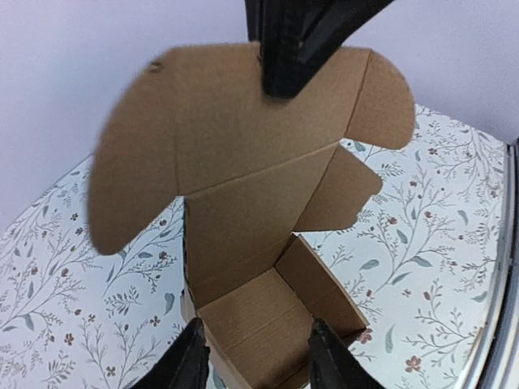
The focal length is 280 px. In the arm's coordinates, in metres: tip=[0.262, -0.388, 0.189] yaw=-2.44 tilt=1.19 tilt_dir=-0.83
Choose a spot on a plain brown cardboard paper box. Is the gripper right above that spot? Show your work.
Plain brown cardboard paper box: at (260, 169)
Spot straight below the gripper: (274, 371)
Gap right in the image ≈ 0.004 m
Gap up in the image ≈ 0.068 m
Image right, in the arm's axes = (cos(yaw), sin(yaw)) = (cos(-2.44), sin(-2.44)) = (-0.764, -0.645)
Image up, in the arm's axes = (-sin(yaw), cos(yaw)) = (0.645, -0.764)
Move = gap right × image right + gap up × image up = 0.004 × (-0.764, -0.645) + 0.068 × (0.645, -0.764) = (0.041, -0.055) m
Goal = tip + move = (0.262, -0.388) + (0.041, -0.055) = (0.303, -0.443) m
Distance to move = √(0.041² + (-0.055)²) = 0.069 m
Lined up (within 0.02 m)? 0.069 ≥ 0.02, so no
